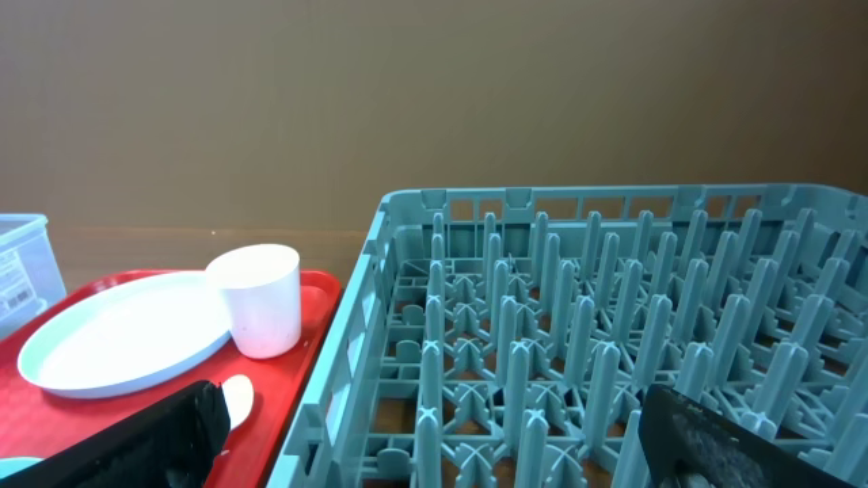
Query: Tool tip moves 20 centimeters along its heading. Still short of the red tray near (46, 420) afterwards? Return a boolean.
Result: False
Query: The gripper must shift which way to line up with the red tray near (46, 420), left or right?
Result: I'd say left.
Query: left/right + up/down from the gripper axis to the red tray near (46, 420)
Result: Go 29.0 centimeters to the left and 18.7 centimeters down.
